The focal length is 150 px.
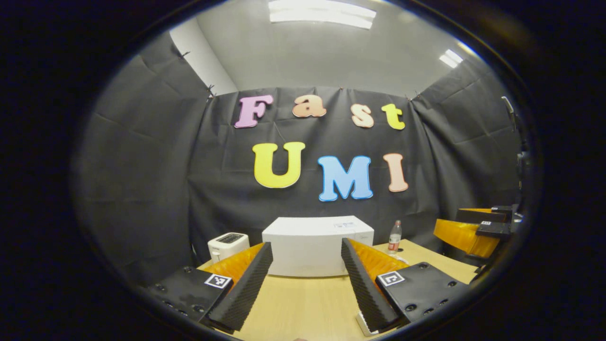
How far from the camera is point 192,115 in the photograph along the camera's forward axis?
2.930 ft

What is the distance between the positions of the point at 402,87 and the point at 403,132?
6.106ft

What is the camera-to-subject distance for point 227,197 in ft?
2.911

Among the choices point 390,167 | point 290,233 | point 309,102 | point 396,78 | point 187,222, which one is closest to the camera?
point 290,233

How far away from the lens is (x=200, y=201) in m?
0.861

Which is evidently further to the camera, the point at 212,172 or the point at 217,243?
the point at 212,172

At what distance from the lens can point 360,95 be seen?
116.1 centimetres

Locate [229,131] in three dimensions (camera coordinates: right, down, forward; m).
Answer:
(-0.568, -0.360, 1.023)

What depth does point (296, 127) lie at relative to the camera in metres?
1.048

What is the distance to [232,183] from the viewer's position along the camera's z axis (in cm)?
91.1

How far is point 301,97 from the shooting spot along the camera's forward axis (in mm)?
1125

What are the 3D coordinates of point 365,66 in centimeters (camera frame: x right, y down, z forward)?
(100.8, -197.9, 172.4)

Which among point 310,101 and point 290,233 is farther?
point 310,101

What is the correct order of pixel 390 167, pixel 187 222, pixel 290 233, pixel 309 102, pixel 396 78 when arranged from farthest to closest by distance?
1. pixel 396 78
2. pixel 309 102
3. pixel 390 167
4. pixel 187 222
5. pixel 290 233

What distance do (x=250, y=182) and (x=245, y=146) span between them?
0.968 feet

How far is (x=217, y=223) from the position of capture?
86.3 centimetres

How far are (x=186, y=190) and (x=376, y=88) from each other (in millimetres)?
3196

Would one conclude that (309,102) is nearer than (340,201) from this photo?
No

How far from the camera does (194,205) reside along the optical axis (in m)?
0.848

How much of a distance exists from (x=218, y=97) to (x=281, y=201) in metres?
1.231

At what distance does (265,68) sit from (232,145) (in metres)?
2.111

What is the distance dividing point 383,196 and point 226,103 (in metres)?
1.545

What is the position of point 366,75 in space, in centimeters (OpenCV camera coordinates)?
(106.6, -189.7, 189.6)
